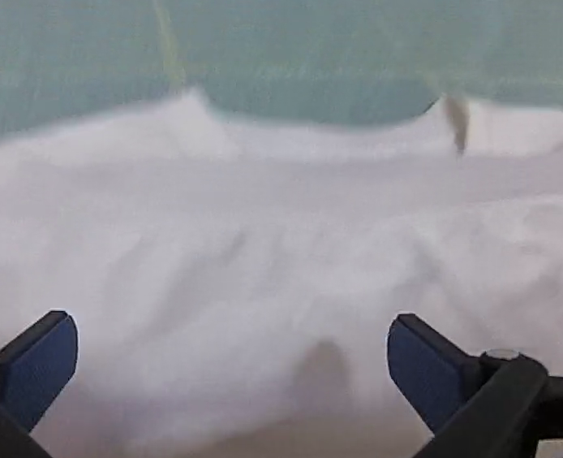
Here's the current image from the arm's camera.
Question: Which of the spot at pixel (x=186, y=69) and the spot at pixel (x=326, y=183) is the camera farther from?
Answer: The spot at pixel (x=186, y=69).

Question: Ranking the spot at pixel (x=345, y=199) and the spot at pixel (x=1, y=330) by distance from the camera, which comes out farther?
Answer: The spot at pixel (x=345, y=199).

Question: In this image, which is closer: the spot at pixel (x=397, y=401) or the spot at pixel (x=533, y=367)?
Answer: The spot at pixel (x=533, y=367).

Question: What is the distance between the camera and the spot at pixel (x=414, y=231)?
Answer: 25.3 centimetres.

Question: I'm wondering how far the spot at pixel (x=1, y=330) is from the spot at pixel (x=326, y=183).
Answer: 15.1 centimetres.

